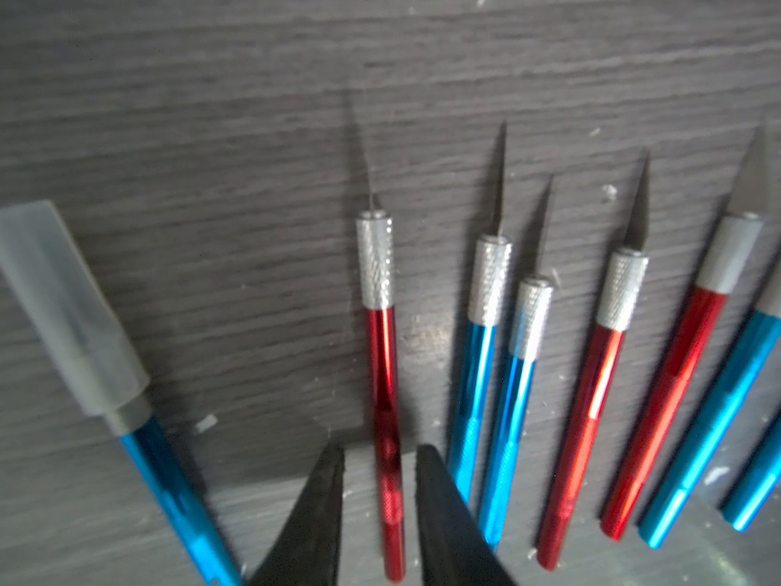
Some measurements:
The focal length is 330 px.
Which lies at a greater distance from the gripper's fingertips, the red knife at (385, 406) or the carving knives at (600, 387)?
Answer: The carving knives
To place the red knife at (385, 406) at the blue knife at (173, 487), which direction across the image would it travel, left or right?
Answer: Left
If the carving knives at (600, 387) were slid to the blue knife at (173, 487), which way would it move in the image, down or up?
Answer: Down
